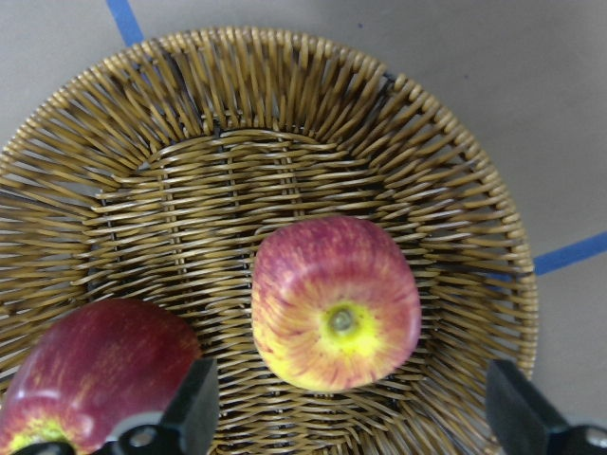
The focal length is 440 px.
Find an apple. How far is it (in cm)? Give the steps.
Position in the image: (336, 310)
Endpoints: (336, 216), (336, 391)
Size in pixels = 391 − 216 = 175 px
True size ≈ 6.4 cm
Distance = focal length × true size / size in pixels = 440 × 6.4 / 175 = 16.1 cm
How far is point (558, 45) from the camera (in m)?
0.20
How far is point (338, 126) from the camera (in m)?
0.20
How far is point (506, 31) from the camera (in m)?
0.20
